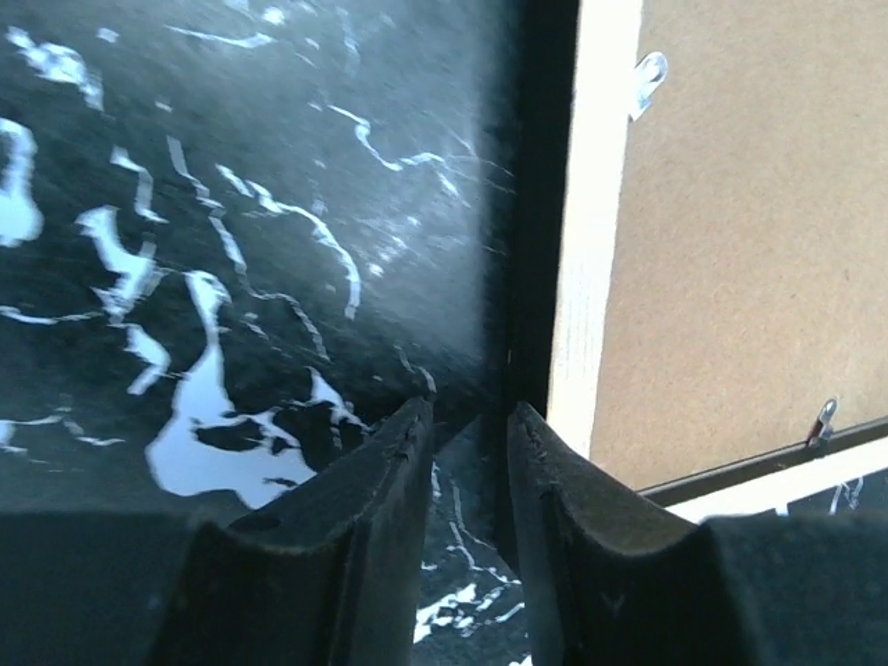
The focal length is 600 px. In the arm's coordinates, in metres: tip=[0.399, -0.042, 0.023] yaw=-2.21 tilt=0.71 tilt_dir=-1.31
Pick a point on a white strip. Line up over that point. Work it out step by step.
White strip: pixel (791, 484)
Spot straight below the gripper: (455, 401)
Offset right in the picture ~ 0.129 m
Offset up in the picture ~ -0.056 m
Picture right, in the arm's axes = (cos(yaw), sin(yaw)) = (cos(-2.21), sin(-2.21)) = (-0.597, -0.803)
Picture up, in the arm's axes = (-sin(yaw), cos(yaw)) = (0.803, -0.597)
Move = offset right * picture right + offset up * picture up = 0.129 * (-0.597, -0.803) + (-0.056) * (0.803, -0.597) = (-0.122, -0.070) m
New position = tip + move = (0.399, -0.042) + (-0.122, -0.070) = (0.277, -0.112) m
Distance to move = sqrt((-0.122)**2 + (-0.070)**2) = 0.141 m
Lined up to begin with (within 0.02 m)? 0.141 >= 0.02, so no
